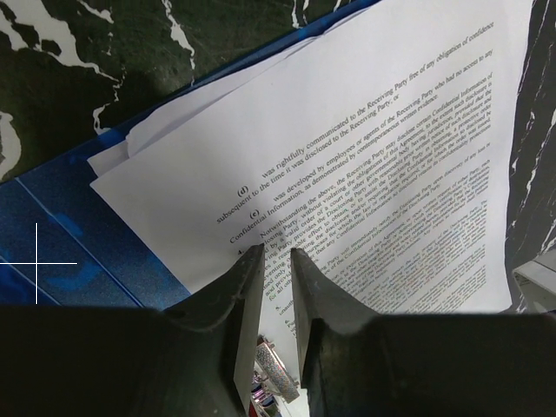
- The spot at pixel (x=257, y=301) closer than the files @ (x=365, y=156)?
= Yes.
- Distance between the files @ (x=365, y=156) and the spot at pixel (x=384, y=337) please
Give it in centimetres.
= 12.5
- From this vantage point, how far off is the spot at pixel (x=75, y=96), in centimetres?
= 9.2
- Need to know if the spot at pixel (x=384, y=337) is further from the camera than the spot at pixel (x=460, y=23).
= No.
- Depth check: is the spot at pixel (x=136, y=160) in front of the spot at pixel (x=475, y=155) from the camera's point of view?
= Yes.
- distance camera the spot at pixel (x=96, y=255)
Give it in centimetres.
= 11.3
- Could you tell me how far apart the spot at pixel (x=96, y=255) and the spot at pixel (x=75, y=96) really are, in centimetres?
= 5.1
